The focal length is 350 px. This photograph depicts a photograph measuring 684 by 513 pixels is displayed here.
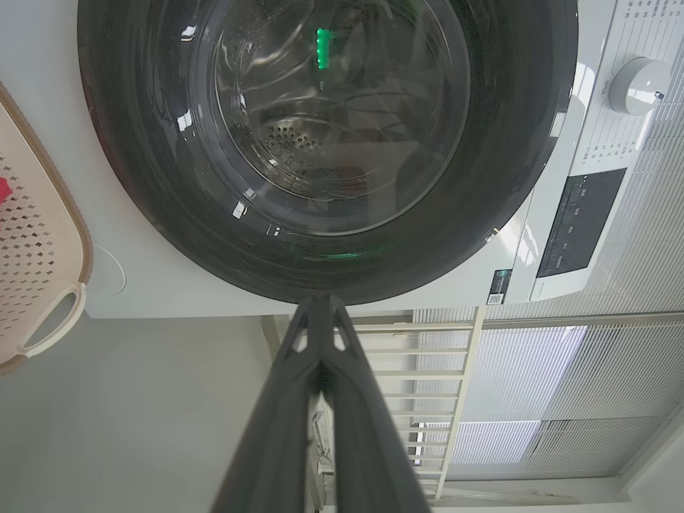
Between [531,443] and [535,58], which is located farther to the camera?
[531,443]

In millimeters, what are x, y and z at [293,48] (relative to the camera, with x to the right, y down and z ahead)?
(-54, -231, 375)

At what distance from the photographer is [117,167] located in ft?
1.18

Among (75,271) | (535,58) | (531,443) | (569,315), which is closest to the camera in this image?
(535,58)

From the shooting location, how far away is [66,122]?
366mm

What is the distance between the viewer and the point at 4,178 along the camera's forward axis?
33.6cm

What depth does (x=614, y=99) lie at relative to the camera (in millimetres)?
365

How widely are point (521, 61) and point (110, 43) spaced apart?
377mm

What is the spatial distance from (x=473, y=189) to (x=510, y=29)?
0.15 meters

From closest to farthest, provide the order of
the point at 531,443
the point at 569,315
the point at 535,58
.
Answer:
1. the point at 535,58
2. the point at 569,315
3. the point at 531,443

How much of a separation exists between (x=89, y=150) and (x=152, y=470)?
0.70 meters

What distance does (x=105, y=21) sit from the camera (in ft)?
0.95

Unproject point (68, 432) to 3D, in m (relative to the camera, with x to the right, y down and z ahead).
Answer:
(-0.433, 0.282, 0.520)

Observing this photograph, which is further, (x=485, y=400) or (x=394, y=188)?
(x=485, y=400)

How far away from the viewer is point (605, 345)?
1602 millimetres

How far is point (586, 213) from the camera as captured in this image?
1.458 ft

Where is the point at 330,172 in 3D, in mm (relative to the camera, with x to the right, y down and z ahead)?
(-14, -107, 440)

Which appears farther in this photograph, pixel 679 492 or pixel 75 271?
pixel 679 492

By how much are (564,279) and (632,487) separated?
8.499ft

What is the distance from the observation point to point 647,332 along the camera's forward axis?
61.18 inches

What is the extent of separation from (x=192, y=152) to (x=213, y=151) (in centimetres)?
3.2

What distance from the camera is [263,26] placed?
362 mm

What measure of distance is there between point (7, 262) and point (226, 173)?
28.6 cm
